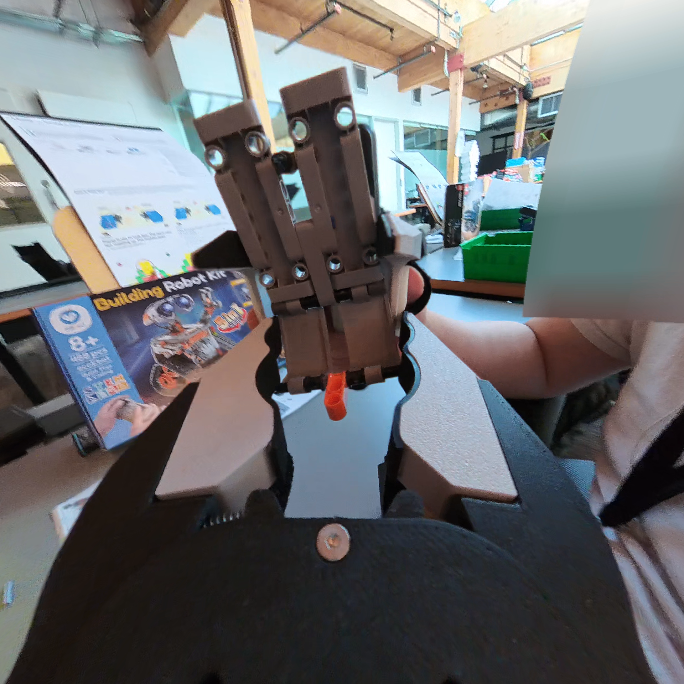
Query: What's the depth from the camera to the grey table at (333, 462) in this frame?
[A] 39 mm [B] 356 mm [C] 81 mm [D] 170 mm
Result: B
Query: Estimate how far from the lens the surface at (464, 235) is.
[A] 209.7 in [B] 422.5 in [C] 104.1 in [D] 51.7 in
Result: D
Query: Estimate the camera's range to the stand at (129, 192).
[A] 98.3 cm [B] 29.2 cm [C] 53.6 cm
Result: C
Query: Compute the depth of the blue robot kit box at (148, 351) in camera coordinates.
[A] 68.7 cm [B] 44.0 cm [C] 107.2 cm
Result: B
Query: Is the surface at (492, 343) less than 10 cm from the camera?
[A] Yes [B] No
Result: B
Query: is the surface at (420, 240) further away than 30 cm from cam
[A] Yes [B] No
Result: B
